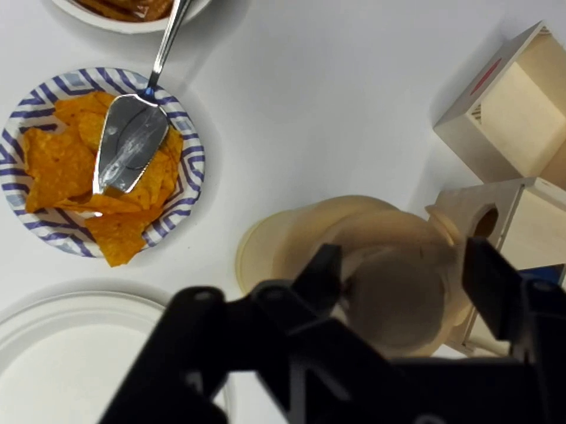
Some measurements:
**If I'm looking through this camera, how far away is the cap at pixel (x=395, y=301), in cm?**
It's roughly 16.1 cm from the lens.

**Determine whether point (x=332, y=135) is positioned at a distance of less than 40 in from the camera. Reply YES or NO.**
YES

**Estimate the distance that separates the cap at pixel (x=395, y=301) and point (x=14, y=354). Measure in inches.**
roughly 13.8 in

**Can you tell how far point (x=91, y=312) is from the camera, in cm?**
Roughly 38.3 cm from the viewpoint.

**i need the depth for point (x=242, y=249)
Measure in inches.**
Around 15.5 in.

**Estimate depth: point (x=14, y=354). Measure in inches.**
Estimated at 14.9 in.

